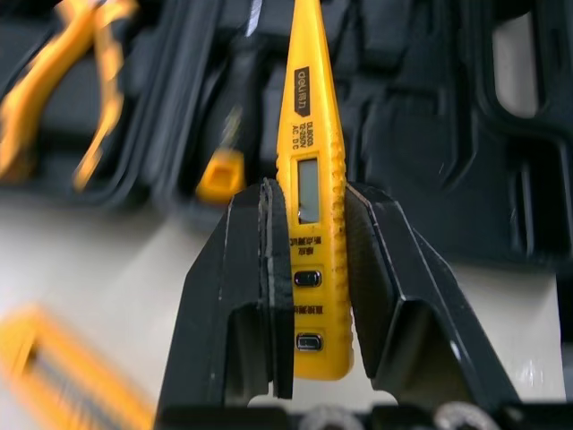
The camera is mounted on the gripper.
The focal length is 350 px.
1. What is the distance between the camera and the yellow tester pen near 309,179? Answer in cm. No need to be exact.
It's 9 centimeters away.
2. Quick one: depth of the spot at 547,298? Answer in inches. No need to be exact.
Roughly 7 inches from the viewpoint.
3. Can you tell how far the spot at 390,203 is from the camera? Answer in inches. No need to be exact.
Depth: 3 inches.
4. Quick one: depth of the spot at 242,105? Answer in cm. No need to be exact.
It's 16 centimeters away.
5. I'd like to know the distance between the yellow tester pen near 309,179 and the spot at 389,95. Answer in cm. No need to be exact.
About 11 centimeters, straight-line.
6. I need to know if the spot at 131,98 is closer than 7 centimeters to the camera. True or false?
False.
